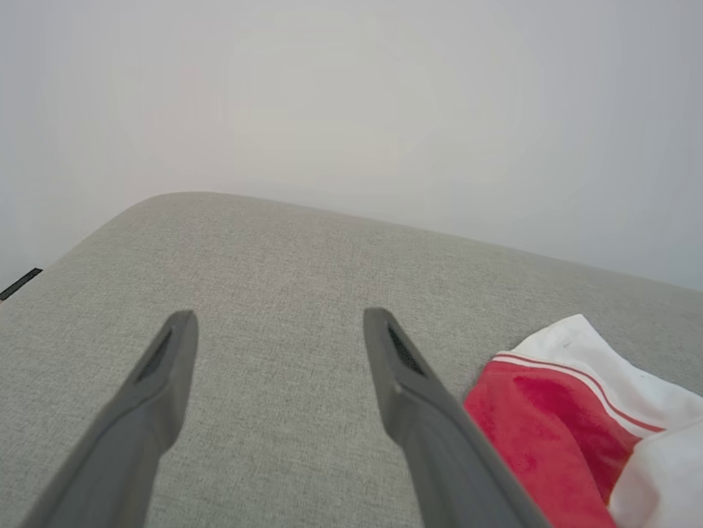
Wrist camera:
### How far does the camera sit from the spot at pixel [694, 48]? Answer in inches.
Depth: 19.2 inches.

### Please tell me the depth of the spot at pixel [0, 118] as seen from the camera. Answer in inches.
About 22.7 inches.

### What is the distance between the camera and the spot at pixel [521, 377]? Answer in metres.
I'd estimate 0.260 metres.

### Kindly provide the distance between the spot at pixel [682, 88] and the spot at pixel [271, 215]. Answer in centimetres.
About 49.1 centimetres.

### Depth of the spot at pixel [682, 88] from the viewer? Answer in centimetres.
Close to 51.3 centimetres.

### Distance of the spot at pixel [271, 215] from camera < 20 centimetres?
Nope.

